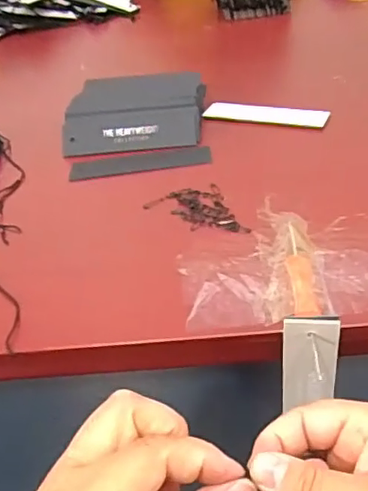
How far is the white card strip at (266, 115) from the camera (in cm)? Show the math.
Opposite edges: (204, 110), (327, 120)
Real span ≈ 12.5 cm
Apparent span = √((327 - 204)² + (120 - 110)²) = 123 px
Focal length ≈ 560 px
Depth = focal length · real span / apparent span = 560 · 12.5 / 123 = 56.9 cm
